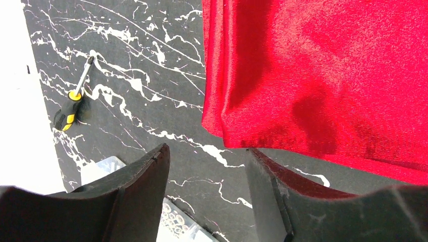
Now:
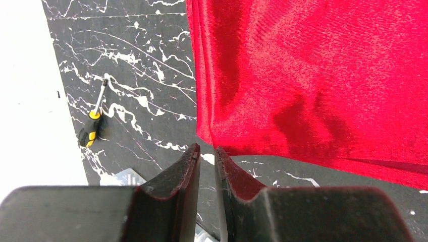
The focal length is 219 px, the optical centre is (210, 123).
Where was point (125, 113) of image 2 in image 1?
[113, 96]
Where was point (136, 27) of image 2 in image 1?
[135, 0]
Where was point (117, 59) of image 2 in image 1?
[108, 35]
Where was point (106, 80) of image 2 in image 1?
[92, 58]
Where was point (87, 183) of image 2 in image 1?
[59, 169]
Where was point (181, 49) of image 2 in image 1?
[189, 29]
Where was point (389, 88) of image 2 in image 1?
[422, 89]
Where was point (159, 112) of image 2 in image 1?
[155, 98]
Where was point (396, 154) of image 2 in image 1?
[417, 155]
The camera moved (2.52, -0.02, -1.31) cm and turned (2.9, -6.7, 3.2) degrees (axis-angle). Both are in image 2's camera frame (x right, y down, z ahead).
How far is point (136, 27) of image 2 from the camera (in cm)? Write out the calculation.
Same point in image 1: (135, 0)
Lens distortion: small
With the camera's turn undone = (135, 0) rotated by (-2.9, 6.7, -3.2) degrees = (158, 21)
Parallax in x = 158 - 136 = 22 px
Pixels from centre = 158 - 210 = -52 px
Depth = (focal length * move right - pixels from centre * move ahead) / parallax = (219 * 2.52 - (-52) * (-1.31)) / 22 = (551.88 - 68.12) / 22 = 483.76 / 22 = 22.0 cm
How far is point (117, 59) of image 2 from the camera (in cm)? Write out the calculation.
Same point in image 1: (108, 35)
Lens distortion: small
With the camera's turn undone = (108, 35) rotated by (-2.9, 6.7, -3.2) degrees = (135, 56)
Parallax in x = 135 - 117 = 18 px
Pixels from centre = 135 - 210 = -75 px
Depth = (focal length * move right - pixels from centre * move ahead) / parallax = (219 * 2.52 - (-75) * (-1.31)) / 18 = (551.88 - 98.25) / 18 = 453.63 / 18 = 25.2 cm
